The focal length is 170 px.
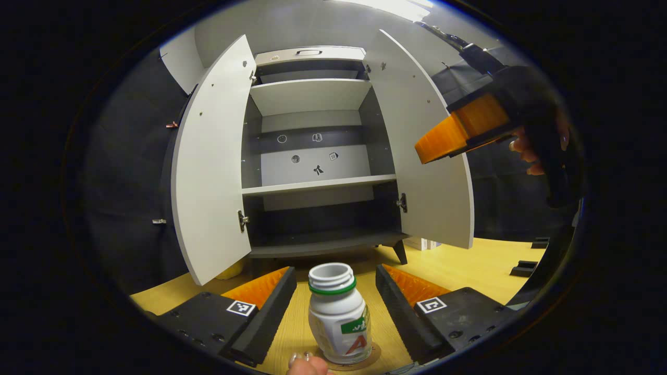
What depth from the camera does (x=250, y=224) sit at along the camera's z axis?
481 millimetres

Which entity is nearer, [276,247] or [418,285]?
[418,285]

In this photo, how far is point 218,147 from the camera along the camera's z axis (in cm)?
30.3

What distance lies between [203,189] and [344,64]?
0.777 metres

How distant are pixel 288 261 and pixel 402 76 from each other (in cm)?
87.2

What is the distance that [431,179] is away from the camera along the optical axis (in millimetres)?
334

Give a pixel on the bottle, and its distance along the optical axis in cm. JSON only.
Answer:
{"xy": [339, 313], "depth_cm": 10.1}

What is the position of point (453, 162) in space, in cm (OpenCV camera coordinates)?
(23.4, -6.0, 25.8)

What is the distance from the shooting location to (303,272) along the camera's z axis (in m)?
0.551

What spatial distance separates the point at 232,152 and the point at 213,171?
11.2 cm

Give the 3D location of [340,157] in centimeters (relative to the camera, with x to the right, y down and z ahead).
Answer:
(3.5, -16.9, 75.0)

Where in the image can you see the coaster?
[372, 356]

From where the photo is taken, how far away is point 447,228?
0.955 feet

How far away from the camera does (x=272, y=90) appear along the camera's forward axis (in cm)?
52.5

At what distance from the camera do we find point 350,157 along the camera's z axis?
2.481 feet

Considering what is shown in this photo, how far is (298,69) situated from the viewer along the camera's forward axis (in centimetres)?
56.2

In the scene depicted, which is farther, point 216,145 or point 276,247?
point 276,247

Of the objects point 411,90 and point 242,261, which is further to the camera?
point 242,261

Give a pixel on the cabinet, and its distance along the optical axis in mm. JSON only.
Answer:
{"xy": [313, 99], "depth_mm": 638}

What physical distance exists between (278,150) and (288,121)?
0.589ft
